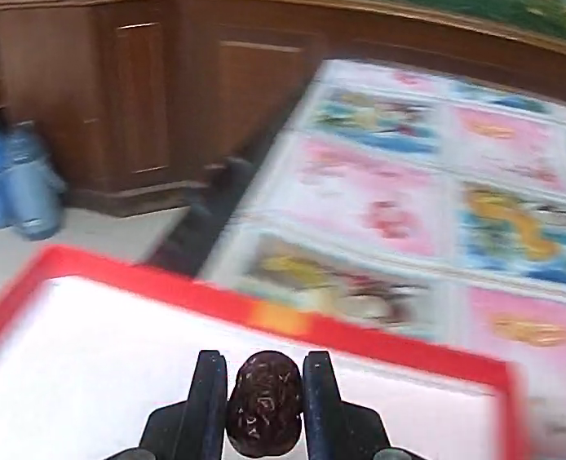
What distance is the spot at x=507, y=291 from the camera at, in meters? Somewhere near 0.322 m.
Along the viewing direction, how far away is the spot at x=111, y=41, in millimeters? I'd say 1285 mm.
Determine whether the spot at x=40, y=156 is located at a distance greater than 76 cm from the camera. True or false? True.
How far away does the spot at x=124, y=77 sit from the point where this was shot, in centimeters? Close to 136.3 cm.
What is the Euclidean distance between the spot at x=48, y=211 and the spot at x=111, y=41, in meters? Just about 0.569 m.
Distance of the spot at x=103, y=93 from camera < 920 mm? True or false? False.
